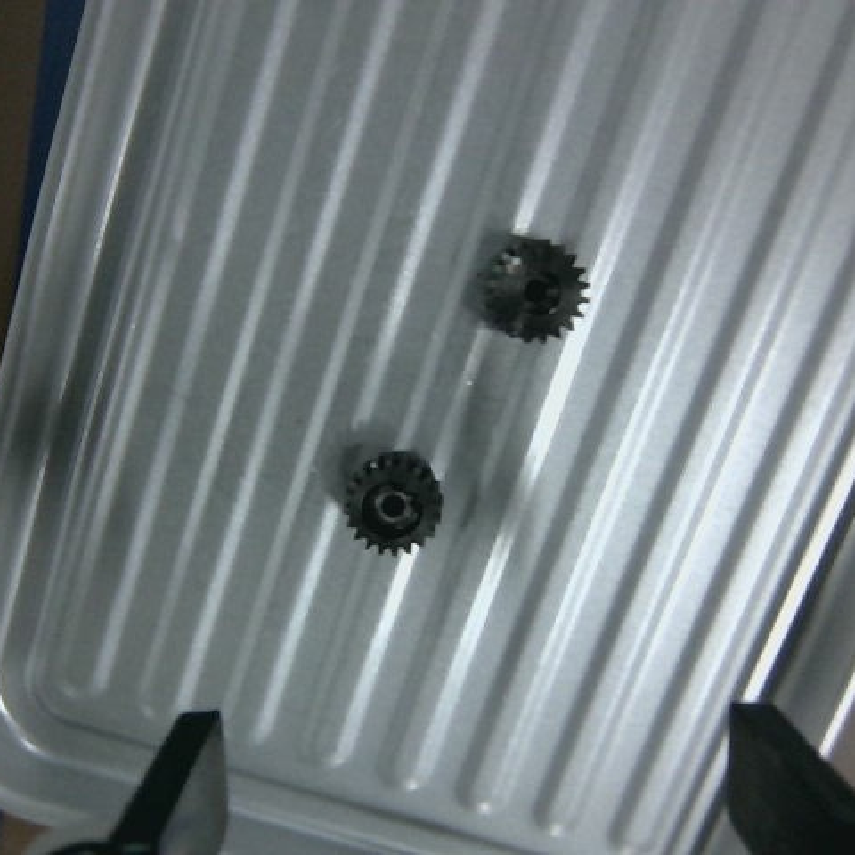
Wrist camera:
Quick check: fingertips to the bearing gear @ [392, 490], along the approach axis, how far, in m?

0.024 metres.

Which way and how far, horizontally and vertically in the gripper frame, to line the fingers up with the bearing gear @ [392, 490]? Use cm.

Move the gripper 1.6 centimetres to the left and 4.3 centimetres up.

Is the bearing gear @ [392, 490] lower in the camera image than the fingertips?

No.

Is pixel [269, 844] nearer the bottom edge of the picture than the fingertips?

Yes.

